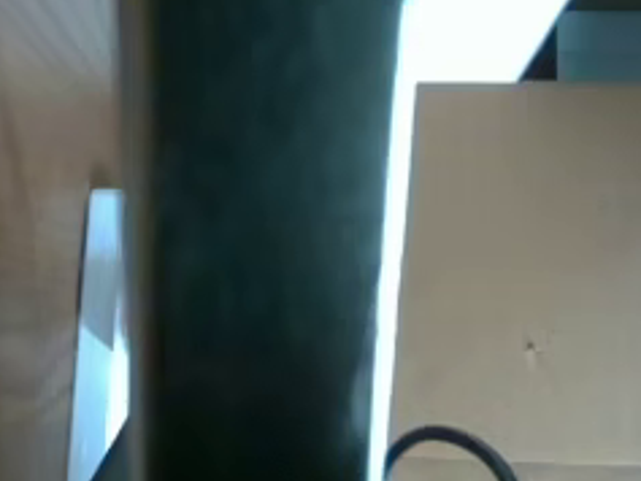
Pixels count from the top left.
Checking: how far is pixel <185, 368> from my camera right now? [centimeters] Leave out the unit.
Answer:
5.2
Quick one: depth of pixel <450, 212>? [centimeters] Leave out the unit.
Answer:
95.2
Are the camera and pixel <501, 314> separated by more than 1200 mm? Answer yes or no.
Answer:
No.
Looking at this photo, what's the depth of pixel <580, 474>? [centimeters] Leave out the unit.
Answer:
91.9
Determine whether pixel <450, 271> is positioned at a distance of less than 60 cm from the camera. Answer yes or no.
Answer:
No.
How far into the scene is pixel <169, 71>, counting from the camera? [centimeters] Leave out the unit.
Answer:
4.5
